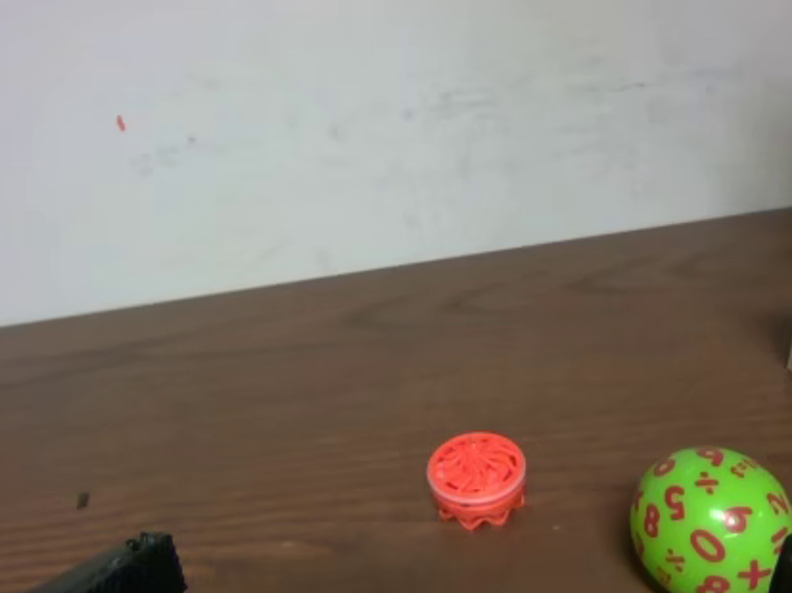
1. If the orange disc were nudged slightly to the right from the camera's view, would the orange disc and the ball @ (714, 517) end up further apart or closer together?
closer together
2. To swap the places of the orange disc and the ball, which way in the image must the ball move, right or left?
left
